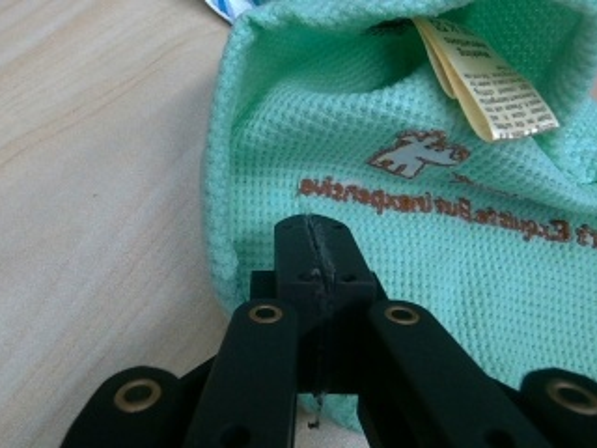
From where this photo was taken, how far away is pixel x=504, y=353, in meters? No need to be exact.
It's 0.10 meters away.
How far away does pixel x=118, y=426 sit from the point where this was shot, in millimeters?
50 millimeters.
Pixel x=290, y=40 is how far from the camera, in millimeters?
Estimated at 91 millimeters.
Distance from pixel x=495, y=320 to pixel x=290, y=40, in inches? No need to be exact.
Close to 3 inches.
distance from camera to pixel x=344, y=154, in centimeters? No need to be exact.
That's 10 centimeters.
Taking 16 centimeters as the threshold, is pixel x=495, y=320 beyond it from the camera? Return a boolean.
False
